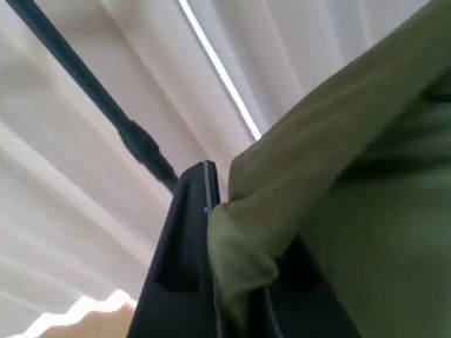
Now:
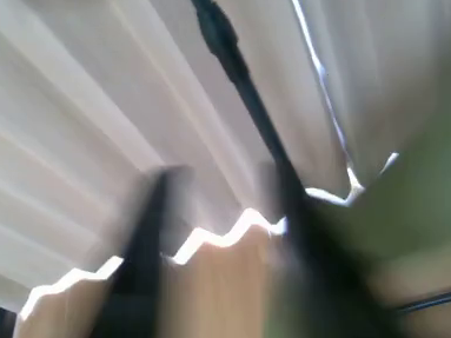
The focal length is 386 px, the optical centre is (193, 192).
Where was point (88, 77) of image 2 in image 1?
[38, 157]
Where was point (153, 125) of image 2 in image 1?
[104, 194]
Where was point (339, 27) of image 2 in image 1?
[268, 107]
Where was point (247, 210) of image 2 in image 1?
hidden
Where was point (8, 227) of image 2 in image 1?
out of view
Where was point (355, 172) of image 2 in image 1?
hidden
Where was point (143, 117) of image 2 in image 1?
[94, 188]
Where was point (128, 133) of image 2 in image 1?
[81, 203]
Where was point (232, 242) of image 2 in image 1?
hidden
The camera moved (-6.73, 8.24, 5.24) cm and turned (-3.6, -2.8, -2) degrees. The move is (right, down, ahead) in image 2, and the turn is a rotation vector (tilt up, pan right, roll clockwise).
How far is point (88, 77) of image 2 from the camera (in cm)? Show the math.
Same point in image 1: (38, 157)
Lens distortion: small
With the camera's turn undone = (38, 157) rotated by (3.6, 2.8, 2) degrees = (60, 128)
Parallax in y = 128 - 77 = 51 px
Pixels from centre = 128 - 192 = -64 px
Depth = (focal length · move down - pixels from centre · move ahead) / parallax = (386 · 8.24 - (-64) · 5.24) / 51 = (3180.64 - (-335.36)) / 51 = 3516 / 51 = 68.9 cm
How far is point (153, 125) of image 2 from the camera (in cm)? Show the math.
Same point in image 1: (104, 194)
Lens distortion: small
With the camera's turn undone = (104, 194) rotated by (3.6, 2.8, 2) degrees = (124, 167)
Parallax in y = 167 - 125 = 42 px
Pixels from centre = 167 - 192 = -25 px
Depth = (focal length · move down - pixels from centre · move ahead) / parallax = (386 · 8.24 - (-25) · 5.24) / 42 = (3180.64 - (-131)) / 42 = 3311.64 / 42 = 78.8 cm
